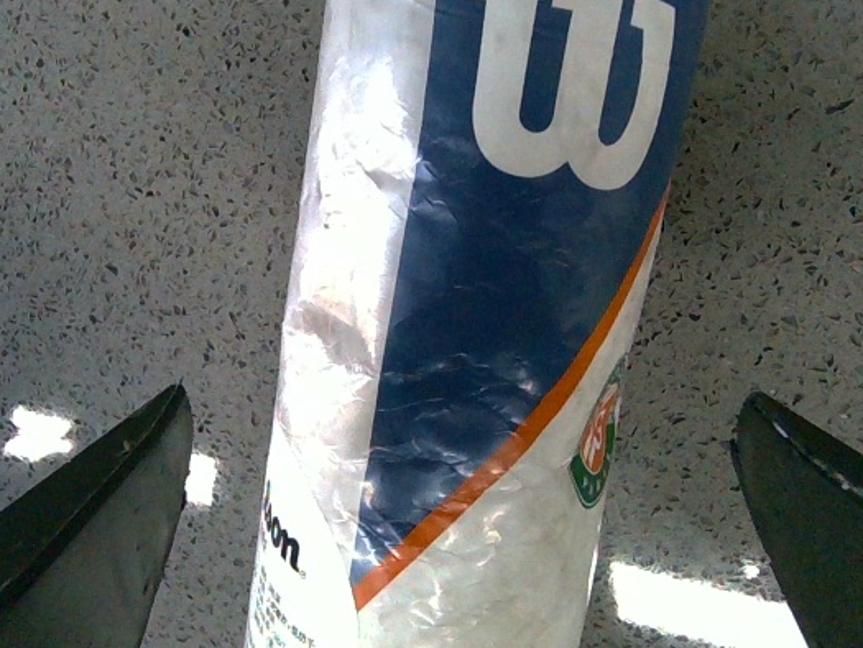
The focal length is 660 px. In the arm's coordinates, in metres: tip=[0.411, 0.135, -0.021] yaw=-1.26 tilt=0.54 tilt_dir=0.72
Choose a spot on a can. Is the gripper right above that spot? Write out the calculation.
Can: at (497, 272)
Where the gripper would land: (450, 407)
Gap right in the image ≈ 0.007 m
Gap up in the image ≈ 0.021 m
Image right, in the arm's axes = (cos(yaw), sin(yaw)) = (cos(-1.26), sin(-1.26)) = (0.306, -0.952)
Image up, in the arm's axes = (-sin(yaw), cos(yaw)) = (0.952, 0.306)
Move = gap right × image right + gap up × image up = 0.007 × (0.306, -0.952) + 0.021 × (0.952, 0.306) = (0.022, 0.000) m
Goal = tip + move = (0.411, 0.135) + (0.022, 0.000) = (0.433, 0.135) m
Length of the move = √(0.022² + 0.000²) = 0.022 m
Lined up (within 0.02 m)? 0.022 ≥ 0.02, so no
